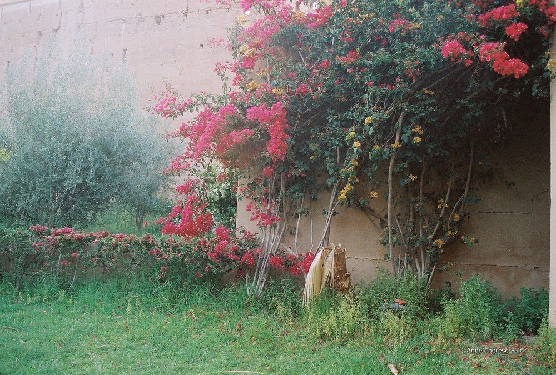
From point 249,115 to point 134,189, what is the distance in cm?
377

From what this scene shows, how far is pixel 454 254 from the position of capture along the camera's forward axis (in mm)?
4586

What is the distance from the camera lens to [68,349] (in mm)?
3312

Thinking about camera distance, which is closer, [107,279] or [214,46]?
[107,279]

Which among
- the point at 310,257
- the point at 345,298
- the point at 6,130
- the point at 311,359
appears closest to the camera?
the point at 311,359

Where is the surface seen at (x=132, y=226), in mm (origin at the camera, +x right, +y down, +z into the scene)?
(-2524, 685, 7727)

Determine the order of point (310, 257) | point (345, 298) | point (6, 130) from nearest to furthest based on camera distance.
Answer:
point (345, 298) < point (310, 257) < point (6, 130)

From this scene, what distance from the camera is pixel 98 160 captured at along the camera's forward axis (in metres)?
6.57

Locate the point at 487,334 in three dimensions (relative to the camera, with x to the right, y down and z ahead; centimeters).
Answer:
(158, 111, 336)

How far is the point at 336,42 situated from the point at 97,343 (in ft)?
11.3

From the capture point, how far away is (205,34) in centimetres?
952

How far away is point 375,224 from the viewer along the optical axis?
15.4 ft

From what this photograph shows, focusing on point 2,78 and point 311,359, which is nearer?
point 311,359

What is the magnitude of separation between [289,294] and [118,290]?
1.79 metres

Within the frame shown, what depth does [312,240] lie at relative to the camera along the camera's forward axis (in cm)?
478

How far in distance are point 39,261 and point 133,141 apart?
275cm

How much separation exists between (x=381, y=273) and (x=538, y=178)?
6.00ft

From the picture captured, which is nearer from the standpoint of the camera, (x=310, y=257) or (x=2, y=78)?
(x=310, y=257)

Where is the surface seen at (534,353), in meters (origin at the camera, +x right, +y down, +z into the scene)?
(1.71, 1.11, 2.97)

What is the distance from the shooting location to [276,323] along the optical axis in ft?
12.6

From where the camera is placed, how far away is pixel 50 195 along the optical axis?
629 centimetres

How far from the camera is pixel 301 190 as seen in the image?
15.2 feet

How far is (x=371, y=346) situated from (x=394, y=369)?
41cm
